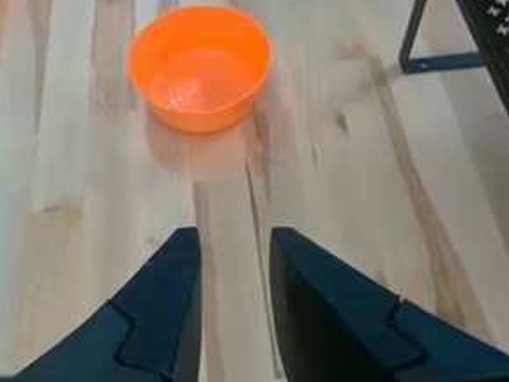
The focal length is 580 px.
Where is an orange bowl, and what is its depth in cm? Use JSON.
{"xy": [202, 48], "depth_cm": 51.9}
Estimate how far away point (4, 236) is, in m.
0.45
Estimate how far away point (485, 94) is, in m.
0.48
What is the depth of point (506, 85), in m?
0.32
